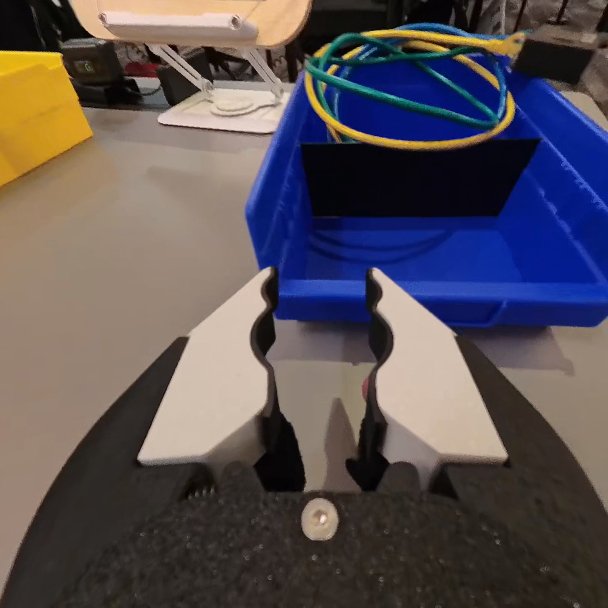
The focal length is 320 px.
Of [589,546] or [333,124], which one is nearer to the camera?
[589,546]

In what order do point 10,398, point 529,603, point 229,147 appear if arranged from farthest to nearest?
point 229,147
point 10,398
point 529,603

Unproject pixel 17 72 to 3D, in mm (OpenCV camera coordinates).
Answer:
(-345, -281, 406)

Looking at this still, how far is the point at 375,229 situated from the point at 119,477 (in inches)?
11.11

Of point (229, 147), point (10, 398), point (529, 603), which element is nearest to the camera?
point (529, 603)

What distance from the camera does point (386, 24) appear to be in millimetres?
1434

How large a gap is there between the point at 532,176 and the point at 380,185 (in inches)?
4.82

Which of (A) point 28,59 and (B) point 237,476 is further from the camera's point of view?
(A) point 28,59

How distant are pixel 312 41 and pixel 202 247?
181.1 cm

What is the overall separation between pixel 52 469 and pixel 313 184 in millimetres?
275

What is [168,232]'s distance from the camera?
0.336 meters

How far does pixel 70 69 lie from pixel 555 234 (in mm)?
794

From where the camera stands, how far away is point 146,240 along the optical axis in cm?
33.0

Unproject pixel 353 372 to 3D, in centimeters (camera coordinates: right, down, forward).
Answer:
(3.5, 4.6, 21.1)

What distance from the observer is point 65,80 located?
45.8cm

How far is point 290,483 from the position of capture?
0.173 meters

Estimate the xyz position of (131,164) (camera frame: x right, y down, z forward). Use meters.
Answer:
(-0.231, -0.190, 0.445)

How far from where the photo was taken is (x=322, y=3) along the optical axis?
4.774 ft

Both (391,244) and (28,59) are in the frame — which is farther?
(28,59)

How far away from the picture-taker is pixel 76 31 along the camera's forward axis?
125.8 centimetres

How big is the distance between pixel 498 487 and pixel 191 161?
47.9cm

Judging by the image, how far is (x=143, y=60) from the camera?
2.778m

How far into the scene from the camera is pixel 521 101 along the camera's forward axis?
26.9 cm
